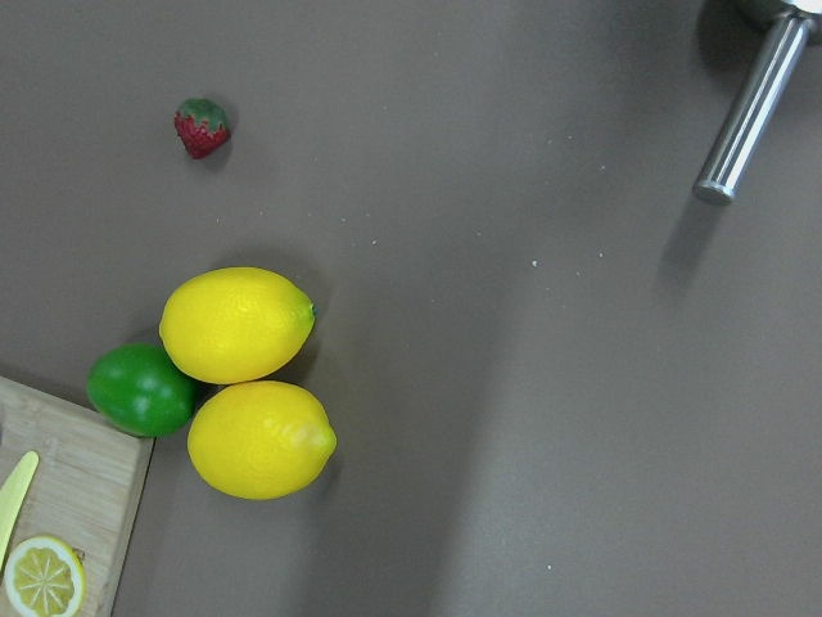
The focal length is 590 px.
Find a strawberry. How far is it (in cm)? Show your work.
Position in the image: (201, 122)
Edges: (180, 136), (224, 112)
Apparent span = √((224 − 180)² + (136 − 112)²) = 50 px
True span ≈ 3.0 cm
Distance = focal length × true span ÷ apparent span = 590 × 3.0 ÷ 50 = 35.4 cm
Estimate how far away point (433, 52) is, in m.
0.359
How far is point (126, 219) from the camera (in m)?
0.401
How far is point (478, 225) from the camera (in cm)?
35.3
